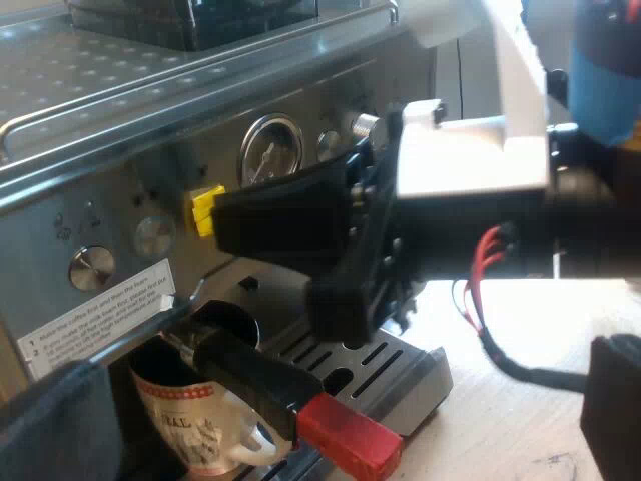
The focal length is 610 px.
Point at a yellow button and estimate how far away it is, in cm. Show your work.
Location: (205, 208)
Opposite edges: (198, 232), (210, 188)
Span in the image = √((210 - 198)² + (232 - 188)²) = 46 px
Actual span ≈ 2.0 cm
Depth = focal length · actual span / span in the image = 610 · 2.0 / 46 = 26.5 cm
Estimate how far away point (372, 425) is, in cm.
27.0
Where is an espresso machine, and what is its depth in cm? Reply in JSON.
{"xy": [120, 120], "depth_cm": 23.3}
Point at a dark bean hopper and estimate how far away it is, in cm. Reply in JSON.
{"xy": [200, 20], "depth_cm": 30.4}
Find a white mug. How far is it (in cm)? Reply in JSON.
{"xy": [200, 426], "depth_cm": 37.1}
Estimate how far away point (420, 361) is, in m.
0.498
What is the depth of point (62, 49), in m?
0.339
